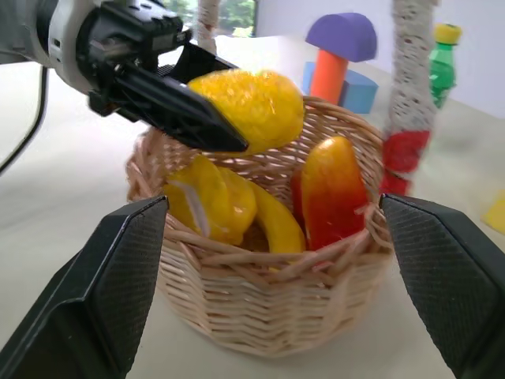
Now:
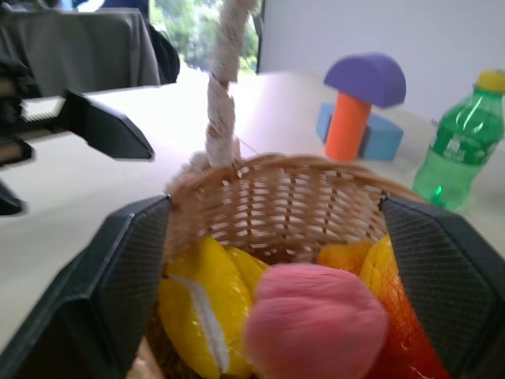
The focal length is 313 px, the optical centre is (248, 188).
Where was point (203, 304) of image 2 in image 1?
[195, 198]
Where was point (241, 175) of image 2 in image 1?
hidden
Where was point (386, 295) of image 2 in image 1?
[329, 186]
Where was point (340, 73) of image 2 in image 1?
[319, 31]
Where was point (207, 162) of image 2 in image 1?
hidden
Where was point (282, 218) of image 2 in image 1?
hidden
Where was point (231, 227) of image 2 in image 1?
[219, 154]
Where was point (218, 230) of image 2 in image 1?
[207, 153]
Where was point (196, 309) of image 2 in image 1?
[189, 202]
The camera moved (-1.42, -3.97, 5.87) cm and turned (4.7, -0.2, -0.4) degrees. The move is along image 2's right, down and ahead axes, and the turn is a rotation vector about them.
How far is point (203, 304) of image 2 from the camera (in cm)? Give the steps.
In image 1: (195, 198)
Lens distortion: small
Without the rotation = (195, 198) rotated by (-4.7, 0.2, 0.4) degrees = (196, 223)
Parallax in y = 223 - 304 = -81 px
Pixels from centre = 223 - 188 = 35 px
Depth = (focal length × move down - pixels from centre × move ahead) / parallax = (313 × (-3.97) - 35 × 5.87) / (-81) = (-1242.61 - 205.45) / (-81) = -1448.06 / (-81) = 17.9 cm
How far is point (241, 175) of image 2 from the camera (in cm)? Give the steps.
In image 1: hidden, so can't triangulate
Depth ≈ 22.6 cm
